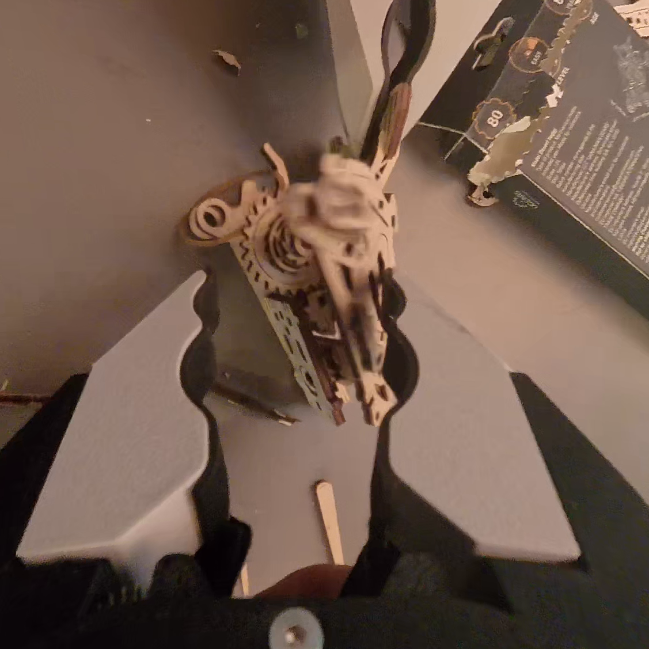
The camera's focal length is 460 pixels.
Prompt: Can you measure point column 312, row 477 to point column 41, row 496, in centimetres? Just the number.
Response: 13.6

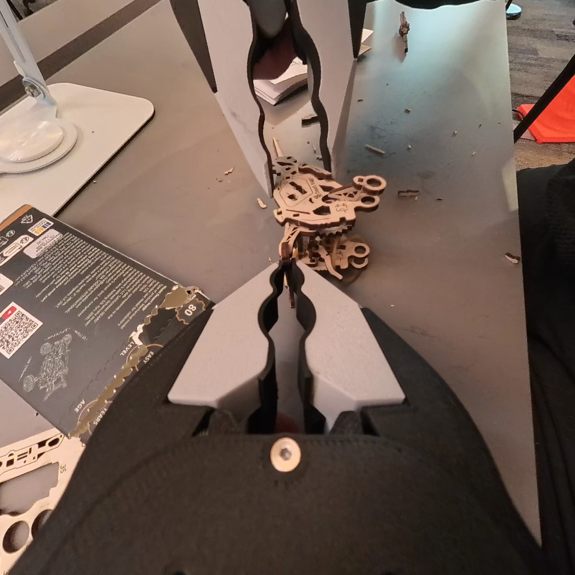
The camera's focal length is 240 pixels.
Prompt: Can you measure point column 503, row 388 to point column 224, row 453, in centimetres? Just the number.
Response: 18.2

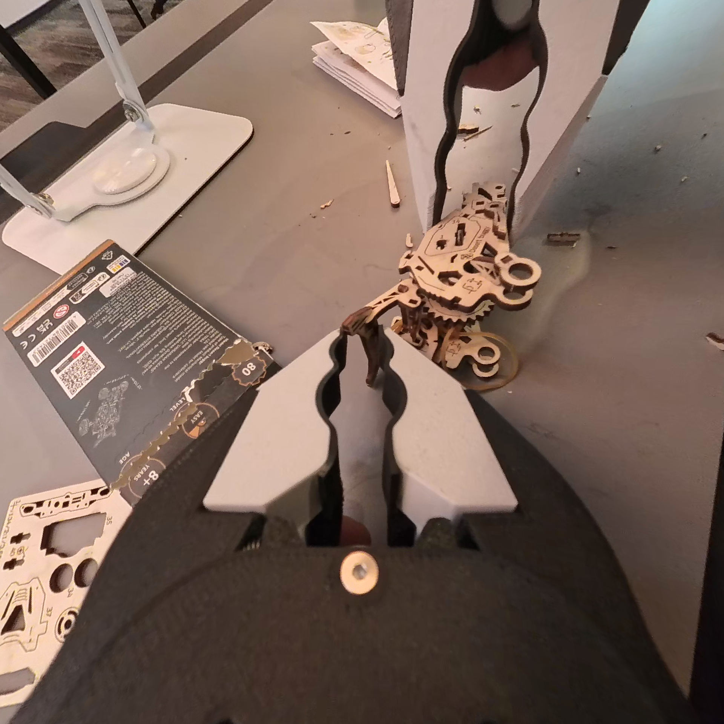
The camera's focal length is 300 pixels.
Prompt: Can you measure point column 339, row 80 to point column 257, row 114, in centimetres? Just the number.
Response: 9.4

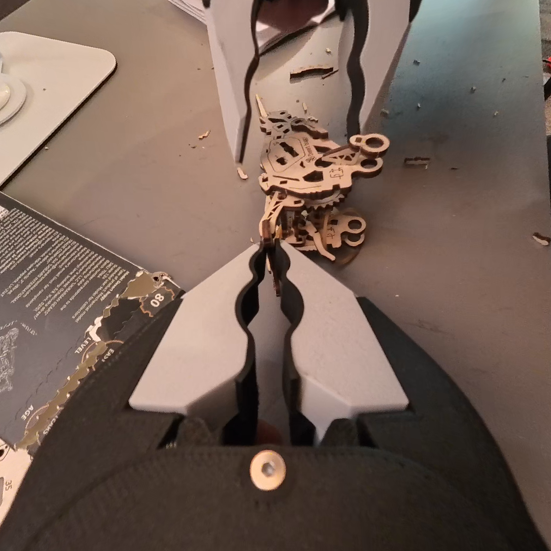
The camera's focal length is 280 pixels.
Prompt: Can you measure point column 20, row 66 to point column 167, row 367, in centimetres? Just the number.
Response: 38.3

